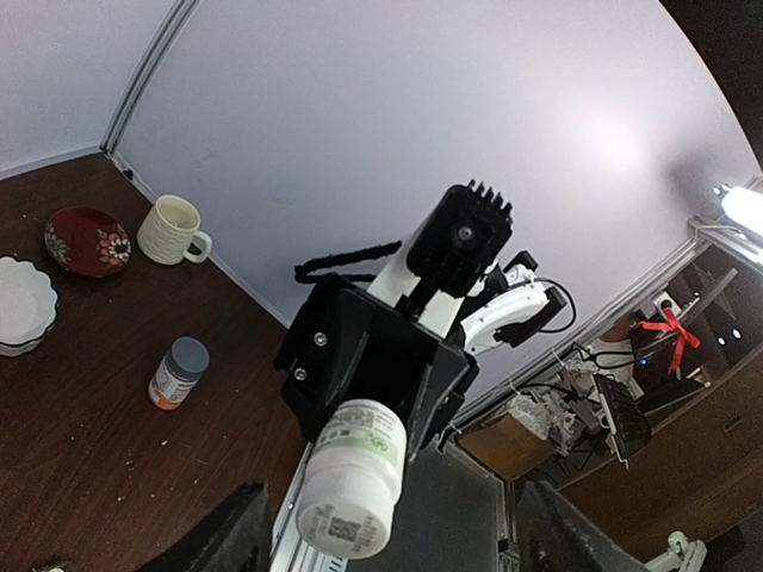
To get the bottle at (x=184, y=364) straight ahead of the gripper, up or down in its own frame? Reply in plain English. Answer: For pointing at the bottle at (x=184, y=364), the required vertical shift in the gripper's frame is down.
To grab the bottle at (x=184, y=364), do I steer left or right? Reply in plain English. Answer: Relative to my fingers, the bottle at (x=184, y=364) is on my left.
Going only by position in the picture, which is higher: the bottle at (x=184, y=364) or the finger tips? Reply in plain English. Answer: In the picture, the bottle at (x=184, y=364) appears higher than the finger tips.
